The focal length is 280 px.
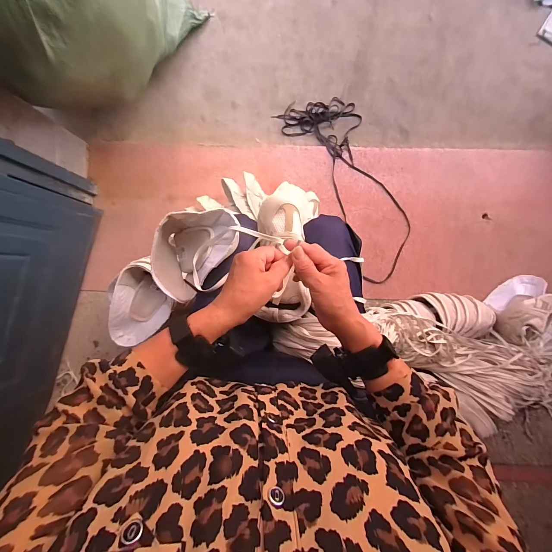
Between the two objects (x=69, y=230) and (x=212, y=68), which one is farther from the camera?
(x=212, y=68)

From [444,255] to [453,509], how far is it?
2.792ft

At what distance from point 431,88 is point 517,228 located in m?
0.541

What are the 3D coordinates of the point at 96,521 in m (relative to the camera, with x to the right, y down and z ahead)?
(-0.117, 0.159, 0.184)

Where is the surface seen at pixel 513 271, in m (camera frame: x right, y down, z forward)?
(0.784, -0.014, 0.932)

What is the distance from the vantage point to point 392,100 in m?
0.919

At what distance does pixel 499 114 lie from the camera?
36.45 inches

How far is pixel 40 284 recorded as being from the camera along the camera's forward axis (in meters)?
0.738

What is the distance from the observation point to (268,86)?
91.7 centimetres

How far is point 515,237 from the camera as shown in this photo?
0.936 meters

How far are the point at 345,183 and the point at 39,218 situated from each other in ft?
2.745

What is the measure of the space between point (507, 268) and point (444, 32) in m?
0.803

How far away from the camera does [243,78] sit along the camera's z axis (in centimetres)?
92.2

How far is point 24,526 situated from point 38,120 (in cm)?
87.9

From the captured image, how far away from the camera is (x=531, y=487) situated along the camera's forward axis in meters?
0.968

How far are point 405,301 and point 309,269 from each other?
25.02 inches

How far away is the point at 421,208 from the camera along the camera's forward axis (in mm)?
915

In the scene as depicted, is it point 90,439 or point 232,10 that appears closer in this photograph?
point 90,439

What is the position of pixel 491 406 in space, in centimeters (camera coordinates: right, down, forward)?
(58.9, 35.6, 77.2)

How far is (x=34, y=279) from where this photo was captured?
2.356ft

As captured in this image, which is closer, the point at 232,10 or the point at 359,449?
the point at 359,449

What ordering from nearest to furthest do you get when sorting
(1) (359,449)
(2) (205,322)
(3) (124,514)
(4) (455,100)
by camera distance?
(3) (124,514) < (1) (359,449) < (2) (205,322) < (4) (455,100)

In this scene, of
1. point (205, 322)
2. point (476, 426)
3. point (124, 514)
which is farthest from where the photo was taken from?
point (476, 426)
